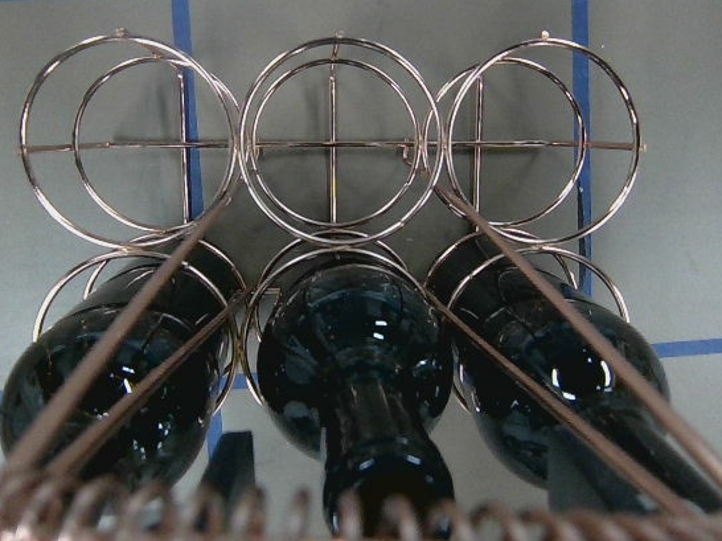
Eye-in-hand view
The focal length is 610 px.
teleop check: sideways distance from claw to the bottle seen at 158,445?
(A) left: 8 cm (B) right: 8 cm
(A)
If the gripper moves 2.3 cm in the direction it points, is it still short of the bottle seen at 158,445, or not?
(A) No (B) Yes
(B)
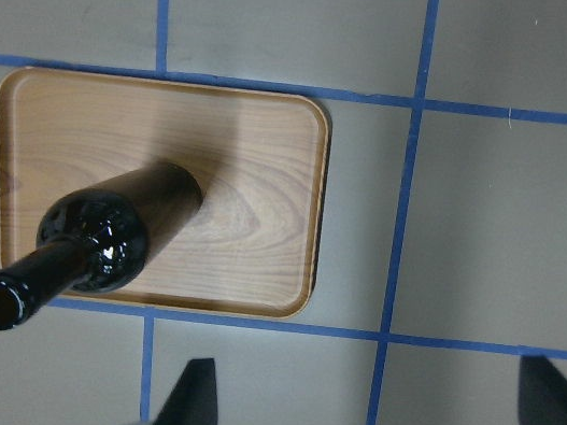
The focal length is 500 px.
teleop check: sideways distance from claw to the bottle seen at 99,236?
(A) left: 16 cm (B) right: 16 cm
(A)
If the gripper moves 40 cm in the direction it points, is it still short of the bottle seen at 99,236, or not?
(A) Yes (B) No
(B)
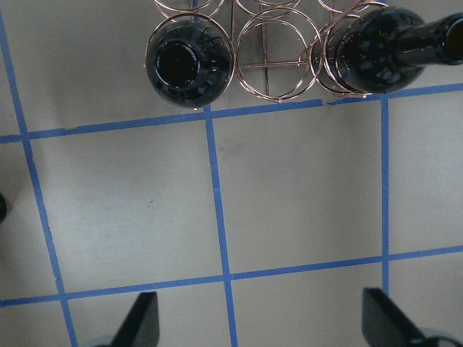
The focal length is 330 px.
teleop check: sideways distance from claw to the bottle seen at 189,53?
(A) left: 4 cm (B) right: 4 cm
(A)
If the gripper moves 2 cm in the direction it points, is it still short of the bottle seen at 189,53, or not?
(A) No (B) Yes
(B)
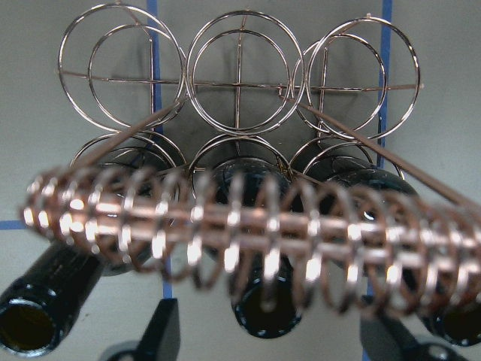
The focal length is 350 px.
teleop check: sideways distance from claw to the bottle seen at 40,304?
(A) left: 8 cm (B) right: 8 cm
(A)
